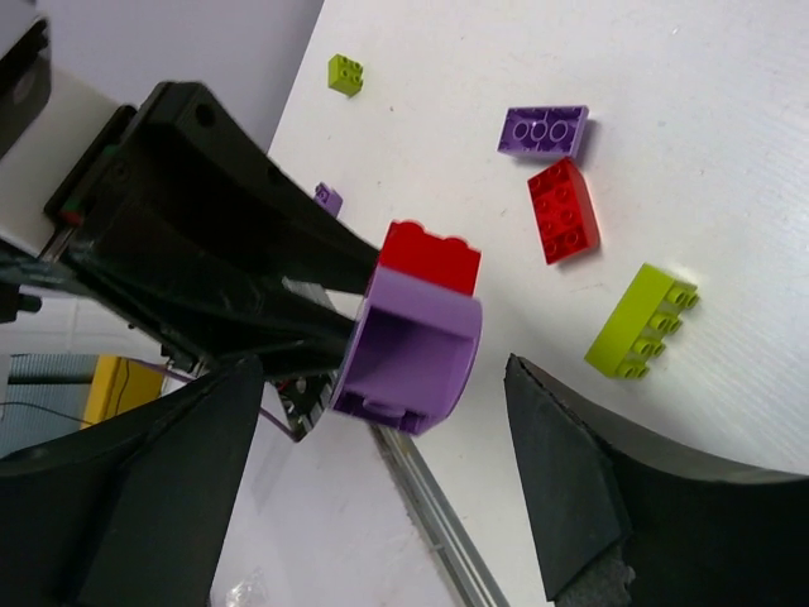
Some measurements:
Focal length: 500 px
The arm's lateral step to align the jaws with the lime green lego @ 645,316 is 0.132 m to the right.
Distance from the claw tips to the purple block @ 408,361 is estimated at 0.015 m.
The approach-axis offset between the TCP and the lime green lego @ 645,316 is 0.081 m.
